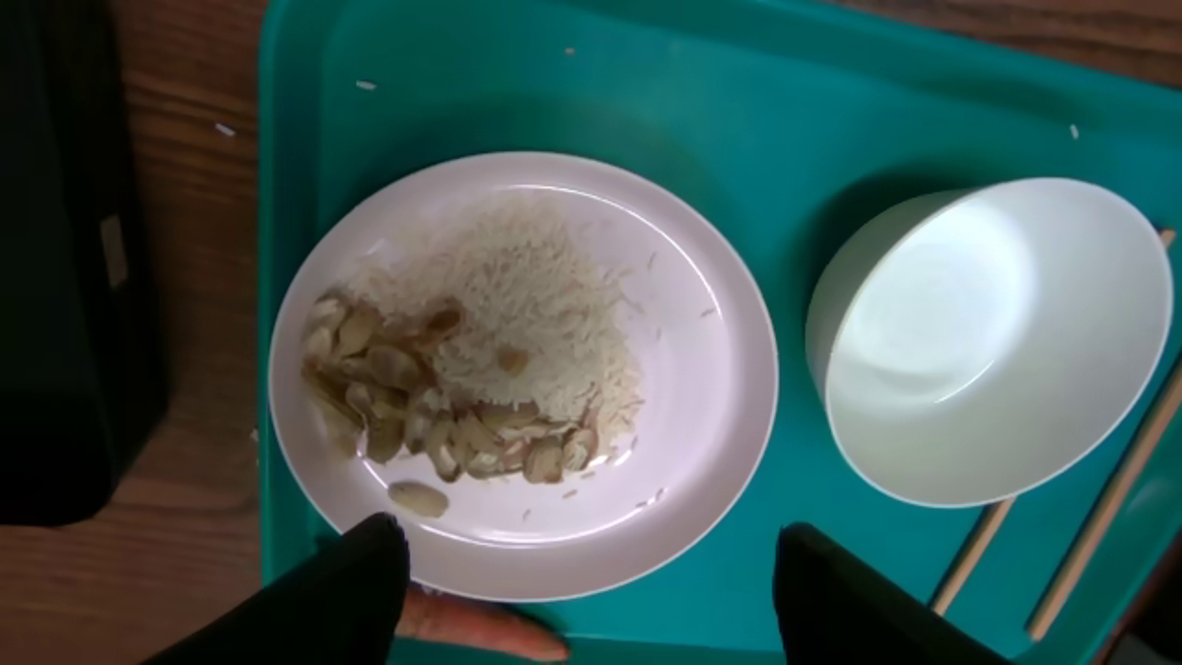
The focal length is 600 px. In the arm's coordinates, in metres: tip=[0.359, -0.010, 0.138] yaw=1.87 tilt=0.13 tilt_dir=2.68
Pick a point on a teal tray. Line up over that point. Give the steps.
Teal tray: pixel (802, 111)
Going straight down, the gripper lands at: (559, 299)
Error right in the image ≈ 0.086 m
Error up in the image ≈ 0.066 m
Image right, in the arm's axes = (cos(yaw), sin(yaw)) = (cos(1.87), sin(1.87)) = (-0.295, 0.956)
Image up, in the arm's axes = (-sin(yaw), cos(yaw)) = (-0.956, -0.295)
Move = error right · image right + error up · image up = 0.086 · (-0.295, 0.956) + 0.066 · (-0.956, -0.295) = (-0.088, 0.063) m
New position = tip + move = (0.359, -0.010) + (-0.088, 0.063) = (0.271, 0.053) m
Distance to move = √((-0.088)² + 0.063²) = 0.108 m
Lined up already (within 0.02 m)? 0.108 ≥ 0.02, so no
